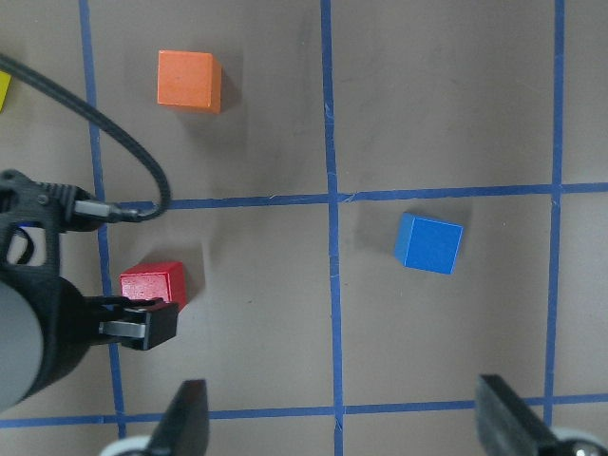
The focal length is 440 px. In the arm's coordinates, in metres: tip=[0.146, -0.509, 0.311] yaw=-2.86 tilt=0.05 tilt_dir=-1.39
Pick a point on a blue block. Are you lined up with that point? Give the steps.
Blue block: pixel (427, 244)
Going straight down, the gripper lands at: (316, 263)
Offset right in the picture ≈ 0.105 m
Offset up in the picture ≈ 0.023 m
Picture right, in the arm's axes = (cos(yaw), sin(yaw)) = (cos(-2.86), sin(-2.86)) = (-0.961, -0.278)
Picture up, in the arm's axes = (-sin(yaw), cos(yaw)) = (0.278, -0.961)
Move = offset right × picture right + offset up × picture up = 0.105 × (-0.961, -0.278) + 0.023 × (0.278, -0.961) = (-0.095, -0.051) m
Target = tip + move = (0.146, -0.509) + (-0.095, -0.051) = (0.051, -0.560) m
Distance to move = √((-0.095)² + (-0.051)²) = 0.108 m
Lined up (within 0.02 m)? 0.108 ≥ 0.02, so no
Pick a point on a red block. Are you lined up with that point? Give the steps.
Red block: pixel (148, 280)
Going straight down, the gripper lands at: (316, 263)
Offset right in the picture ≈ -0.163 m
Offset up in the picture ≈ -0.006 m
Picture right, in the arm's axes = (cos(yaw), sin(yaw)) = (cos(-2.86), sin(-2.86)) = (-0.961, -0.278)
Picture up, in the arm's axes = (-sin(yaw), cos(yaw)) = (0.278, -0.961)
Move = offset right × picture right + offset up × picture up = -0.163 × (-0.961, -0.278) + (-0.006) × (0.278, -0.961) = (0.155, 0.051) m
Target = tip + move = (0.146, -0.509) + (0.155, 0.051) = (0.301, -0.458) m
Distance to move = √(0.155² + 0.051²) = 0.163 m
Lined up (within 0.02 m)? 0.163 ≥ 0.02, so no
